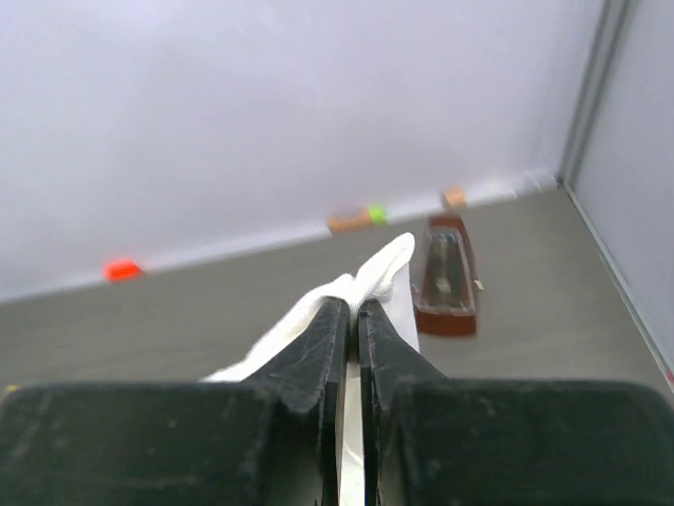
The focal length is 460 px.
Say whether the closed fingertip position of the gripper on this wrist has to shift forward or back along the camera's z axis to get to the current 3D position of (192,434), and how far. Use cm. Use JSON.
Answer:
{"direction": "back", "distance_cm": 11.7}

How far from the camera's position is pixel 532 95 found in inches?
26.63

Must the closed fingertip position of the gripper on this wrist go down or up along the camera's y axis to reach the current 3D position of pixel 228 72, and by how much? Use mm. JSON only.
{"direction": "up", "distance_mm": 253}

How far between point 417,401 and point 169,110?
67.9 cm

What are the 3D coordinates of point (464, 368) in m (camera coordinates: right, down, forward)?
(0.182, 0.164, 0.635)

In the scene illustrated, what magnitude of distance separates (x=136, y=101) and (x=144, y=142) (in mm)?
68

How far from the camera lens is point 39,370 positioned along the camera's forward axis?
789 millimetres

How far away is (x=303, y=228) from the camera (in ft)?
2.764

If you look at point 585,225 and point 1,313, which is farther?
point 1,313

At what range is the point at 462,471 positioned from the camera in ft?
0.098

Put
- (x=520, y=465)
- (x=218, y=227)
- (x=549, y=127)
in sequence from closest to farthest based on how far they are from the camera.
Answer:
(x=520, y=465)
(x=549, y=127)
(x=218, y=227)

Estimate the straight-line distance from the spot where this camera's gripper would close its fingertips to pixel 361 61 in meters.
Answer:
0.534

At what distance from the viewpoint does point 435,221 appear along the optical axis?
55.0 cm

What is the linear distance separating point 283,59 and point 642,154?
0.483 metres

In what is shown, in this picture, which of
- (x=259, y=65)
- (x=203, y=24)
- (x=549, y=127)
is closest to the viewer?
(x=203, y=24)

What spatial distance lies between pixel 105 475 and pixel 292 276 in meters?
0.765

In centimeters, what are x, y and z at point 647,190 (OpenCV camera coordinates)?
(40.9, -8.3, 57.4)

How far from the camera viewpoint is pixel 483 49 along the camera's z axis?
610 millimetres

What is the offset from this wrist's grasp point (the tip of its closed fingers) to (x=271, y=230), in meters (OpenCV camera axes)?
(-0.124, -0.059, 0.693)

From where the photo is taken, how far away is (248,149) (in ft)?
2.293

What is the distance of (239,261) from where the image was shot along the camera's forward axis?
2.747 ft

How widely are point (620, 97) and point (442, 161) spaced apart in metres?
0.272

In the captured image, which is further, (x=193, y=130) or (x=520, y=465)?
(x=193, y=130)

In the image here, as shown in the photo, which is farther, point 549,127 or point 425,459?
point 549,127

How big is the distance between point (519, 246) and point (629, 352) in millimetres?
224

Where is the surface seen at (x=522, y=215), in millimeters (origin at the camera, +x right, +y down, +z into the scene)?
(322, -65, 770)

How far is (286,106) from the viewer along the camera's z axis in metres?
0.650
